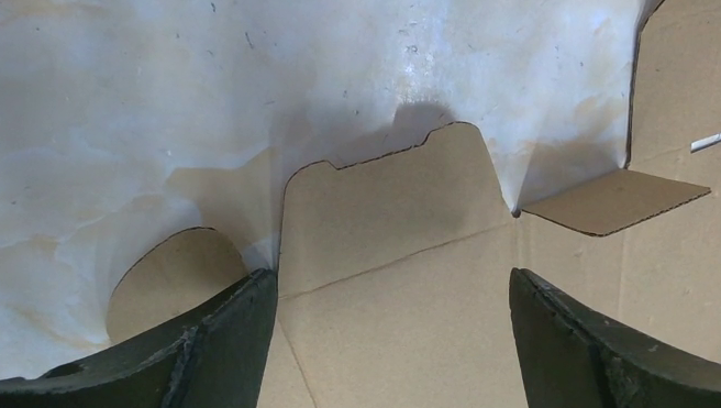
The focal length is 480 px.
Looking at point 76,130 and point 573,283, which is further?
point 573,283

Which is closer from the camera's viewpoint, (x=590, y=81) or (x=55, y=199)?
(x=55, y=199)

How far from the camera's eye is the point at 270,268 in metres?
0.153

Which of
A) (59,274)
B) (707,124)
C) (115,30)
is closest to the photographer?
(115,30)

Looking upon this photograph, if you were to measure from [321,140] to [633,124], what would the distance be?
116mm

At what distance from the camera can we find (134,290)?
144 millimetres

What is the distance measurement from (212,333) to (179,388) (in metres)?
0.016

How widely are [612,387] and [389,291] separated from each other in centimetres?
9.8

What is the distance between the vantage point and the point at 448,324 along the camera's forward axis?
0.599 ft

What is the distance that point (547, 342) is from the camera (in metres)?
0.107

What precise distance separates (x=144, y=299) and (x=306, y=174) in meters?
0.062

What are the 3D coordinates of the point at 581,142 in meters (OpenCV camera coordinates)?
(0.079, -0.022, 0.166)

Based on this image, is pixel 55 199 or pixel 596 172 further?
pixel 596 172

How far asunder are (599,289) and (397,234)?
0.104 metres

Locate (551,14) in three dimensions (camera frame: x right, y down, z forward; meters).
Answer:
(0.058, -0.058, 0.143)

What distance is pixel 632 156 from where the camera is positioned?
0.175 metres

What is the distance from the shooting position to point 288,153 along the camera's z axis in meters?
0.139

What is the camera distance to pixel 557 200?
0.559 feet

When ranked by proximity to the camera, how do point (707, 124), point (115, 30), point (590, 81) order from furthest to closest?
point (707, 124) > point (590, 81) > point (115, 30)

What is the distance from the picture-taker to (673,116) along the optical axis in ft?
0.565

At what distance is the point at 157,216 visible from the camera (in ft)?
0.447

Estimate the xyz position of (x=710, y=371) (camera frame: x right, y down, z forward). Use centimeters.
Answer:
(5.5, 2.6, 6.9)

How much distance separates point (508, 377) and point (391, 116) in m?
0.134
